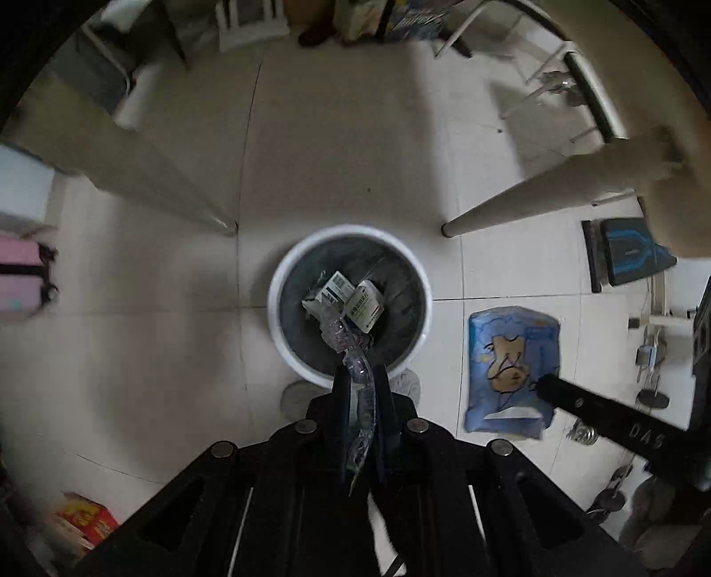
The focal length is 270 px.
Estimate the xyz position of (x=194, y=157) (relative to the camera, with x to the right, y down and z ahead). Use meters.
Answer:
(-0.443, -0.393, 0.582)

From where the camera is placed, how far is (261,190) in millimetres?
614

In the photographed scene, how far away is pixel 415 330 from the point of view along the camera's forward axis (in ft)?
1.377

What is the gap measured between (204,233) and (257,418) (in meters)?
0.491

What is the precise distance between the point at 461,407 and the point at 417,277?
1.689 ft

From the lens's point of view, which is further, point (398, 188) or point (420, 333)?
point (398, 188)

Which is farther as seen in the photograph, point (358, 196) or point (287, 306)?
point (358, 196)

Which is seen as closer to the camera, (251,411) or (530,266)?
(251,411)

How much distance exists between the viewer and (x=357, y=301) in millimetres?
534

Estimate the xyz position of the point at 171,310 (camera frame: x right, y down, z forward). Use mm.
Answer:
(-469, 27, 583)

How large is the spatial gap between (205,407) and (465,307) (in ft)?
2.461

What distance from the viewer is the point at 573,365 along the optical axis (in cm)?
80.0

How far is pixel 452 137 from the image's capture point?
681 millimetres

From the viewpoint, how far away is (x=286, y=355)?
0.395 meters

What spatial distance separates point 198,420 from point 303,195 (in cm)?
65.5

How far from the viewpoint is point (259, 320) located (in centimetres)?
62.2

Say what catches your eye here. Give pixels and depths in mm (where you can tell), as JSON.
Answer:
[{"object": "round white-rimmed trash bin", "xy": [285, 275], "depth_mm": 397}, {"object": "dark mat", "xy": [627, 253]}, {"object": "clear plastic blister strip", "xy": [351, 351]}]

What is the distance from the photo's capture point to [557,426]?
2.639 feet
